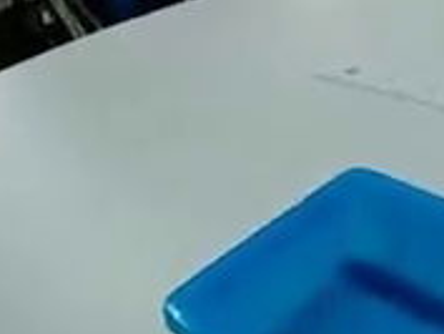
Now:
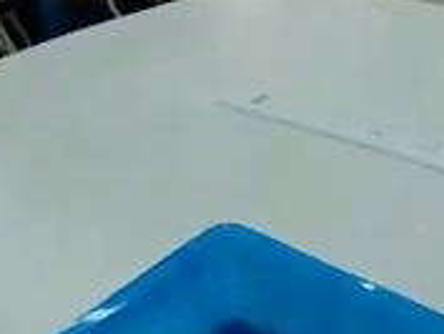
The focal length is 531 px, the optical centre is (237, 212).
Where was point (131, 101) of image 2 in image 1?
[226, 73]
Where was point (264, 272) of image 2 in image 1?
[391, 213]
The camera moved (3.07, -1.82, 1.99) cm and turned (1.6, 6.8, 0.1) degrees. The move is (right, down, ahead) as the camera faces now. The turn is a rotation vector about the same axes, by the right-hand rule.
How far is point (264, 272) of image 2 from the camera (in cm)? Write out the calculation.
Match in image 1: (391, 213)
Lens distortion: too large to triangulate
Depth ≈ 22.1 cm
